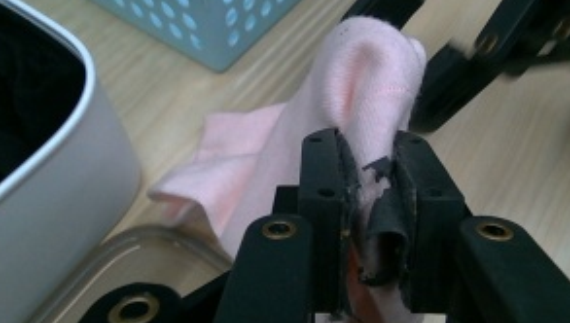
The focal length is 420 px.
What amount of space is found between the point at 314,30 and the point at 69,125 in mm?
172

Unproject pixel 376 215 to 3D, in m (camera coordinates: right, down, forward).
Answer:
(0.018, 0.011, 0.084)

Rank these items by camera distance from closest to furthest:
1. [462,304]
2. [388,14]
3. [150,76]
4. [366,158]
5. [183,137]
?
[462,304], [366,158], [388,14], [183,137], [150,76]

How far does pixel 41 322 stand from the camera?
18.8 cm

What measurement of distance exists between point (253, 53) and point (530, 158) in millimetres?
173

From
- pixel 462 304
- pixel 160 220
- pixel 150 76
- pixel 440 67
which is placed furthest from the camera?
pixel 150 76

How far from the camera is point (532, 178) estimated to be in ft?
0.709

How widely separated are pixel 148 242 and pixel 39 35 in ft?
0.322

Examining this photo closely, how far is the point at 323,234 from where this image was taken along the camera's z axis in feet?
0.251

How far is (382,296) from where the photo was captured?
0.286 ft

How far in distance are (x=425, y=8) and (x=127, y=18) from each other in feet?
0.641

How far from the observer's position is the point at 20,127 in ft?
0.503

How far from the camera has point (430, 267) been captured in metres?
0.074

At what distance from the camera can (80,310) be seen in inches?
7.58

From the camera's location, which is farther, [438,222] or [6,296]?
[6,296]

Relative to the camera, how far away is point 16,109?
154 millimetres

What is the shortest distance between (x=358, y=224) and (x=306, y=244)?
2.5 centimetres

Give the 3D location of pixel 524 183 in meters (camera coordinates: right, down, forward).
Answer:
(0.128, 0.012, 0.215)

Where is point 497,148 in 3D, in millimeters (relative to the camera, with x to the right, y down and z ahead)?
(118, -7, 225)

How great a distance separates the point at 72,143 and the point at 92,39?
5.72 inches

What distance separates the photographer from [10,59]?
162mm

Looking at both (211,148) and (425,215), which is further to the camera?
(211,148)

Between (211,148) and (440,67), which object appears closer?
(440,67)
